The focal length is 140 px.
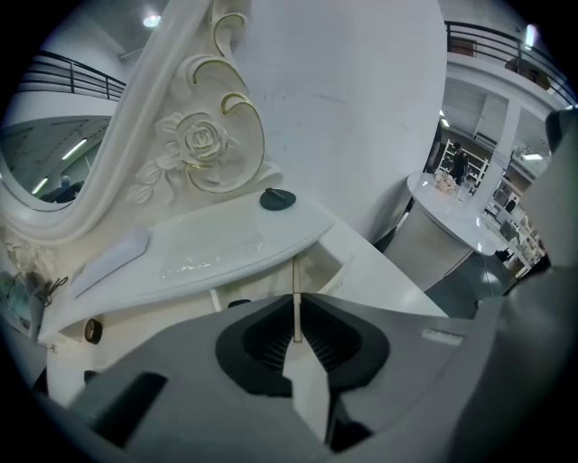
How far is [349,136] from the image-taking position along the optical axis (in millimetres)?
295

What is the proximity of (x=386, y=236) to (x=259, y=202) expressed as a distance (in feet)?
4.996

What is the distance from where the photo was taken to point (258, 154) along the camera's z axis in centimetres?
18.4

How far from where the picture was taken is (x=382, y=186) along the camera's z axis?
563 millimetres

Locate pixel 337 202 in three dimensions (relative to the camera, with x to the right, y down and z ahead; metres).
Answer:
(0.146, -0.090, 0.432)

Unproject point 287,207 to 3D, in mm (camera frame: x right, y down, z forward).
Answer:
(-7, -32, 194)

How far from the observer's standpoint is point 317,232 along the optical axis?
6.47 inches

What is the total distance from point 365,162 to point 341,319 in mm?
473

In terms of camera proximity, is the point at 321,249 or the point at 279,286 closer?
the point at 321,249

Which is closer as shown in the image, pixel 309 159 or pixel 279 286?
pixel 279 286

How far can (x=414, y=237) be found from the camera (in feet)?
1.846

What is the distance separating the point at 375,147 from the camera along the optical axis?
1.225ft

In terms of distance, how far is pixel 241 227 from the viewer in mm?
162

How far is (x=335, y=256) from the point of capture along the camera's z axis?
15.8 centimetres

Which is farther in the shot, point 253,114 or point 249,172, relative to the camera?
point 249,172

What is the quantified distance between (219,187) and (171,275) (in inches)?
5.23

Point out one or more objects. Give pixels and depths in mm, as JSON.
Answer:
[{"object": "open drawer", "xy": [337, 266], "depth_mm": 154}]

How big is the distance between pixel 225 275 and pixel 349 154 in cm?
39.7
